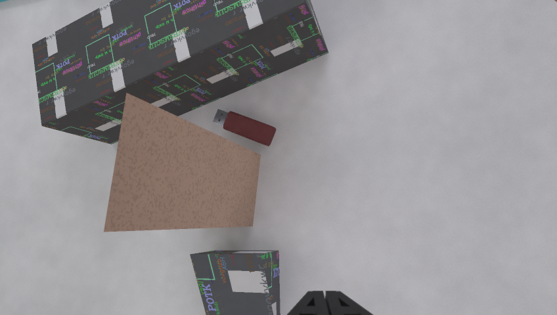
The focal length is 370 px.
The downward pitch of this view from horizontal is 69°.
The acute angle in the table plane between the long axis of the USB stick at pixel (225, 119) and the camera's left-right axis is 24°.
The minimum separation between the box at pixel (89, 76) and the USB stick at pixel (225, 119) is 1.1 centimetres.
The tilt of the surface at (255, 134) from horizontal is 1°.
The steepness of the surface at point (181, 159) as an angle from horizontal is 90°.
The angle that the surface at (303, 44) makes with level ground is 90°.
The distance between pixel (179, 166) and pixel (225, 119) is 11.9 centimetres.
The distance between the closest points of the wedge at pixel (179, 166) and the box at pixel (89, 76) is 4.2 centimetres.
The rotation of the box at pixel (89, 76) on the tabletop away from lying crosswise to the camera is 16°.
